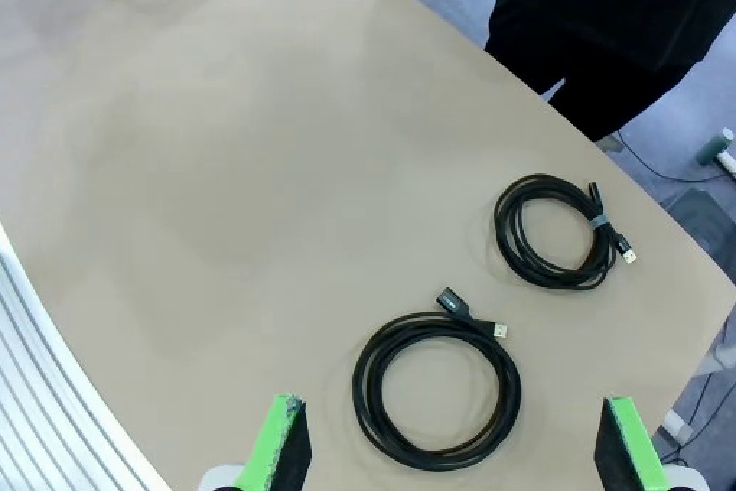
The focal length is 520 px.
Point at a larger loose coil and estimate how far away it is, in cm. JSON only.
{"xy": [510, 392], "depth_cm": 47.8}
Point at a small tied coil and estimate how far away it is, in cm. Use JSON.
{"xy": [603, 233], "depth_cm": 54.9}
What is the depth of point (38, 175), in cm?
48.6
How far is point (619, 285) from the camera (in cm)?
55.1
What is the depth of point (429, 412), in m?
0.48
